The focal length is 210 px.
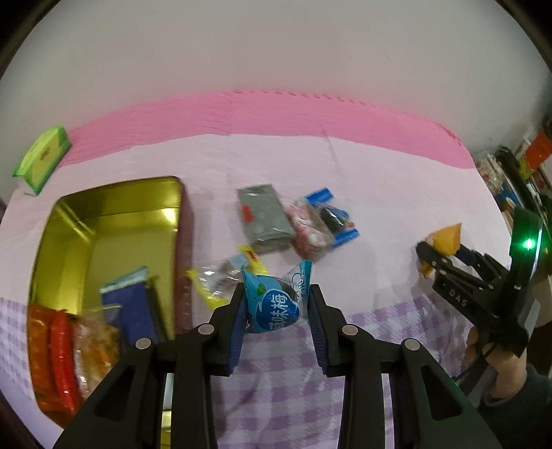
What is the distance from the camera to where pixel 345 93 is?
349 millimetres

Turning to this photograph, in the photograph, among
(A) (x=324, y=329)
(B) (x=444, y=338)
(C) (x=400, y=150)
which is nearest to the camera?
(A) (x=324, y=329)

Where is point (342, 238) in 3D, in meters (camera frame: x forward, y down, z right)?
(0.199, 0.005, 0.063)

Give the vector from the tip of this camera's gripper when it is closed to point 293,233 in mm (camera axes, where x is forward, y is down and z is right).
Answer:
(46, -34, 14)

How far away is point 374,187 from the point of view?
0.251 metres

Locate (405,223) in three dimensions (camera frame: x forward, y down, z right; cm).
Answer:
(22.7, -1.2, 15.8)

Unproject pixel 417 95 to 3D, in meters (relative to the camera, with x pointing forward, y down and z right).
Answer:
(0.334, -0.321, 0.328)

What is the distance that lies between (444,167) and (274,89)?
1.227 feet

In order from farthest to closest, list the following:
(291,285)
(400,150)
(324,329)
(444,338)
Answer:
(400,150)
(444,338)
(291,285)
(324,329)

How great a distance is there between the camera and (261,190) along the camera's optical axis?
19.4cm

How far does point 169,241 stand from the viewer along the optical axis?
18.7 cm

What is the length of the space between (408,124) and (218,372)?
522 millimetres

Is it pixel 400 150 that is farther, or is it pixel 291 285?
pixel 400 150

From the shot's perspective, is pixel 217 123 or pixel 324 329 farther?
pixel 217 123

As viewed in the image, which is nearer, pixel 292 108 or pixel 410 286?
pixel 410 286

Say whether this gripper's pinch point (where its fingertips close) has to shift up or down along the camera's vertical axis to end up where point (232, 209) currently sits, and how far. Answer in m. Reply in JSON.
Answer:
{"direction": "up", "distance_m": 0.058}

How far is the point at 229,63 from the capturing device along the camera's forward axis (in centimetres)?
27.8

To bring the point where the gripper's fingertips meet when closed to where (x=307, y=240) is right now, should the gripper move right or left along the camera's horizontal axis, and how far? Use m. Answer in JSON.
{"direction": "right", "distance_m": 0.026}

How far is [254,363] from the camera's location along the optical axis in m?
0.144

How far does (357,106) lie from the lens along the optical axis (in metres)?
0.352

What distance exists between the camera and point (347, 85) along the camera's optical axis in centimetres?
33.4

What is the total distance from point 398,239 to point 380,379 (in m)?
0.203

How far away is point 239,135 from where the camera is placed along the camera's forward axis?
0.892 feet

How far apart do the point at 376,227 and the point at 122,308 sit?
262mm

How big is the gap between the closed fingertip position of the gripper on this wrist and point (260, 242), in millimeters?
53

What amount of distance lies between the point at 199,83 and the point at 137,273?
0.344 m

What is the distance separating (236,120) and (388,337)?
1.117ft
